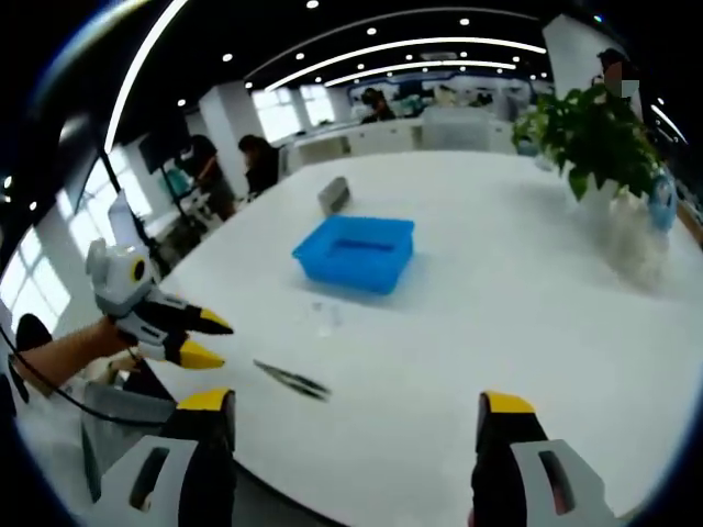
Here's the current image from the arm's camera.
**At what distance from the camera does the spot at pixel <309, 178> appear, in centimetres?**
The spot at pixel <309, 178> is at a depth of 92.6 centimetres.

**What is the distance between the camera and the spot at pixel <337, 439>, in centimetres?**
Seen from the camera, the spot at pixel <337, 439> lies at a depth of 19.1 centimetres.

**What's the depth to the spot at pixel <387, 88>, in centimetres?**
The camera is separated from the spot at pixel <387, 88> by 394.2 centimetres.

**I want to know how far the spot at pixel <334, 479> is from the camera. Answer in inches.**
The range from the camera to the spot at pixel <334, 479> is 6.3 inches.

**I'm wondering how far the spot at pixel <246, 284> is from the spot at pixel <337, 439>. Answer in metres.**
The spot at pixel <337, 439> and the spot at pixel <246, 284> sit about 0.344 metres from each other.

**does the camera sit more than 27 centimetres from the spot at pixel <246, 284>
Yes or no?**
Yes.

